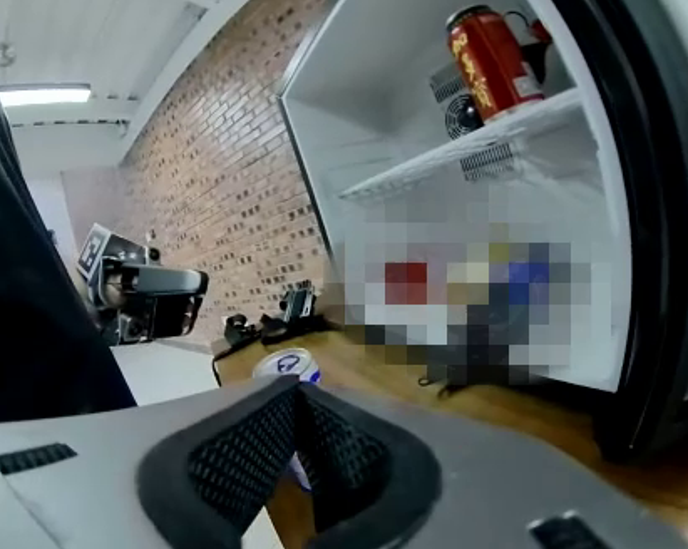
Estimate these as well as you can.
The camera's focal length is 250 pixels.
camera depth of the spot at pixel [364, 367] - 0.41 m
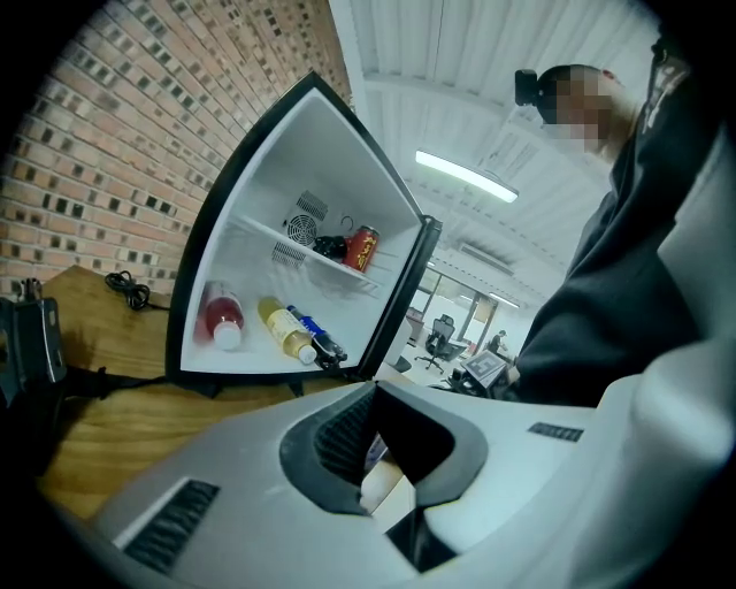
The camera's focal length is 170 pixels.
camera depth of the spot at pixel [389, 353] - 0.50 m
